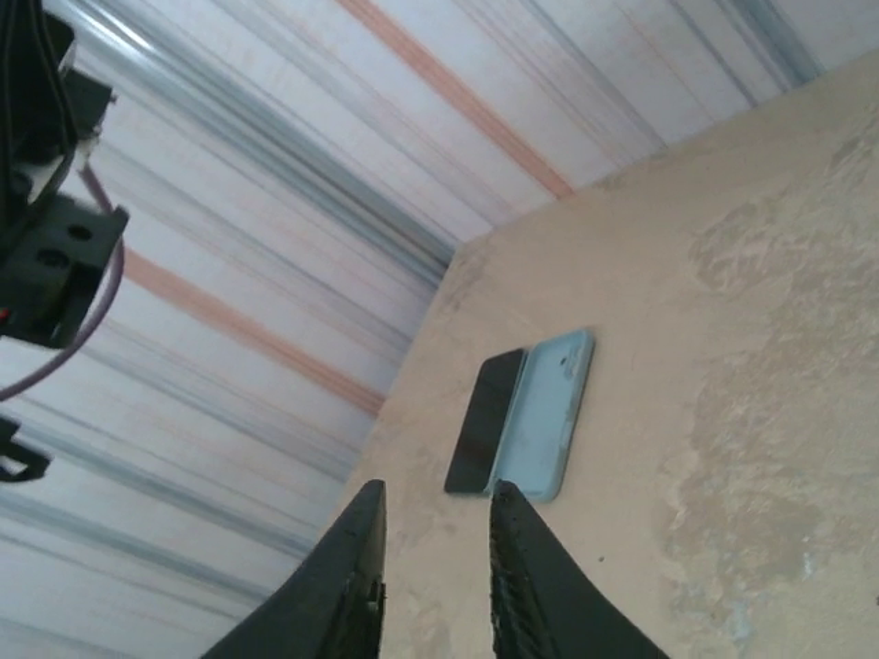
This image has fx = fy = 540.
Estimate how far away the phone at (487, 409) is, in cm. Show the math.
Actual size: about 14.4 cm
Opposite edges: (463, 492), (504, 353)
Size in pixels = sqrt((504 - 463)^2 + (492 - 353)^2) = 145 px
Distance from the camera = focal length * actual size / size in pixels = 540 * 14.4 / 145 = 53.6 cm
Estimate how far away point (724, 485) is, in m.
0.299
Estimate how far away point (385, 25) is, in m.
0.544
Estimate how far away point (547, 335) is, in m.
0.523
